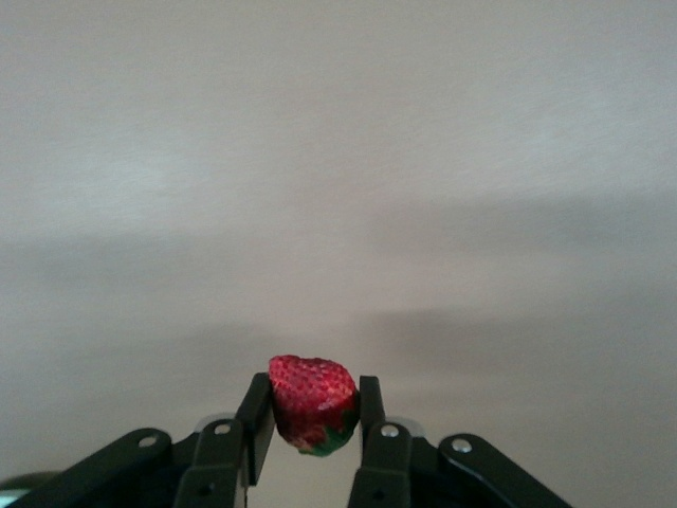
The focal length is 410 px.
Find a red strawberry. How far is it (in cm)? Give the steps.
Position in the image: (313, 388)
Opposite edges: (313, 358), (313, 454)
Size in pixels = 454 - 358 = 96 px
Actual size ≈ 3.2 cm
Depth = focal length · actual size / size in pixels = 410 · 3.2 / 96 = 13.7 cm
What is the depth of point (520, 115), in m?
0.226
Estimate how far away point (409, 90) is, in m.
0.226
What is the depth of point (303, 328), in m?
0.248
